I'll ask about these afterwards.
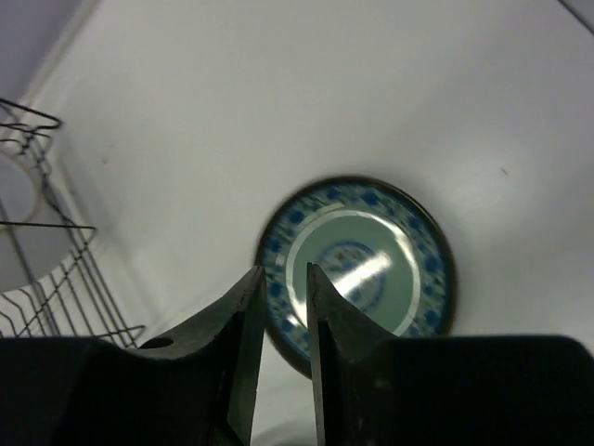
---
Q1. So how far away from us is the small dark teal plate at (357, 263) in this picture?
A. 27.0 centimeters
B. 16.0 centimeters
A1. A.

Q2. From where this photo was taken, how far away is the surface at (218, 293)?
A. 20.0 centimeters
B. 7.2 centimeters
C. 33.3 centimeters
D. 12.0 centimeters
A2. C.

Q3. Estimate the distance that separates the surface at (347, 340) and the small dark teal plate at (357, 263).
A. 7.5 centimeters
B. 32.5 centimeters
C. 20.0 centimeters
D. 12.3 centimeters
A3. C.

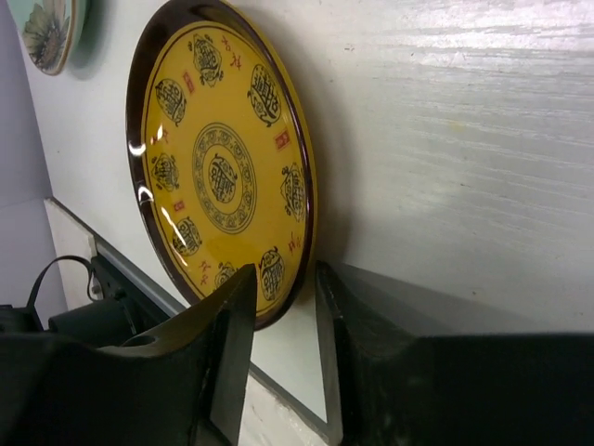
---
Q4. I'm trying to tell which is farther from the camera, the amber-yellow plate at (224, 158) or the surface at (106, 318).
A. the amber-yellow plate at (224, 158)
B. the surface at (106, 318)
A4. B.

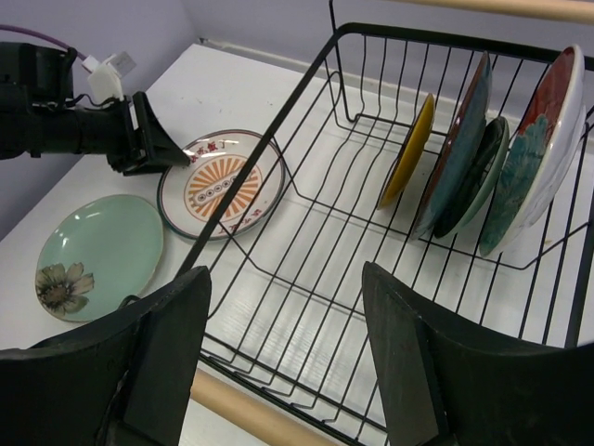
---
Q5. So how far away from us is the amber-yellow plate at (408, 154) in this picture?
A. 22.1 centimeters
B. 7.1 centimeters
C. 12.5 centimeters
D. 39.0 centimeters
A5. D.

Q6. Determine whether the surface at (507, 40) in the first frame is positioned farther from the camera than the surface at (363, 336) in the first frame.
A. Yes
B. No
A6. A.

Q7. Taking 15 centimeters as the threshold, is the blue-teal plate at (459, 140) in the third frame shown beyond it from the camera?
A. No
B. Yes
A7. B.

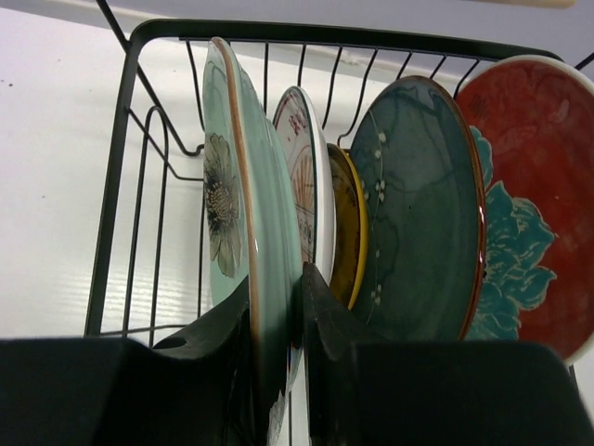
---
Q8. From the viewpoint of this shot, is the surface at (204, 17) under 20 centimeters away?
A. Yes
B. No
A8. B.

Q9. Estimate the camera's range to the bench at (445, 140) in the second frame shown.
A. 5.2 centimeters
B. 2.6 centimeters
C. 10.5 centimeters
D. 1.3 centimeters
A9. C.

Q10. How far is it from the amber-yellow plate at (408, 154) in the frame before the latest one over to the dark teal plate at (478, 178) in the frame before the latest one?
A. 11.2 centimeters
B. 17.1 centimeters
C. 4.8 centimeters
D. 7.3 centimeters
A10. D.

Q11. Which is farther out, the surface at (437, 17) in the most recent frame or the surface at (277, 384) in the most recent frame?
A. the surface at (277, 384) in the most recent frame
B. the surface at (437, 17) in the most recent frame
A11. B.

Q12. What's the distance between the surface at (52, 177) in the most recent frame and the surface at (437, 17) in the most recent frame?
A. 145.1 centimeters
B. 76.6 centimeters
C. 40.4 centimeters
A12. C.

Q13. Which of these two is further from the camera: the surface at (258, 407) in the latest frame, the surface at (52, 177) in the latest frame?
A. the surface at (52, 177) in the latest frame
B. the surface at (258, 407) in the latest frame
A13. A.

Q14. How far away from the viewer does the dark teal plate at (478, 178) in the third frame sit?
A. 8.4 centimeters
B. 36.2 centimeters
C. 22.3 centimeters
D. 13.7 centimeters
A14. B.

